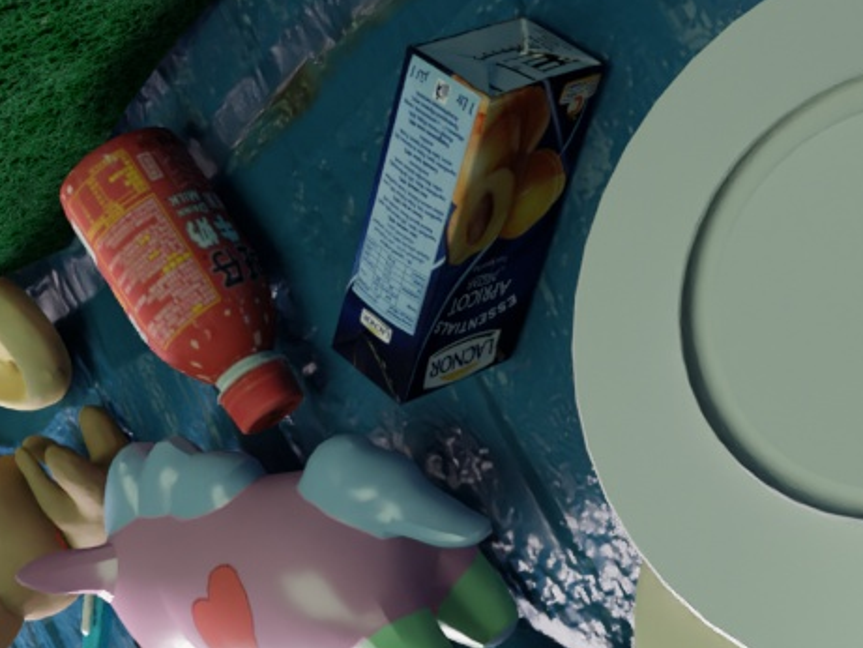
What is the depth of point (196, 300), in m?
0.715
